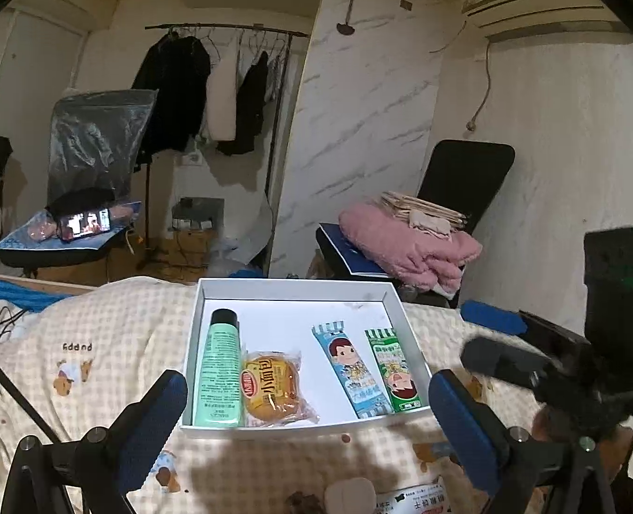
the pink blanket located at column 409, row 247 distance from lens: 696 millimetres.
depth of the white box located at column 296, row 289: 377 millimetres.
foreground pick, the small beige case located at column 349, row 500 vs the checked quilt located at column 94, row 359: The small beige case.
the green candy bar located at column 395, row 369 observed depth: 313 millimetres.
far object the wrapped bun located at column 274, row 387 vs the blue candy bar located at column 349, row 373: The blue candy bar.
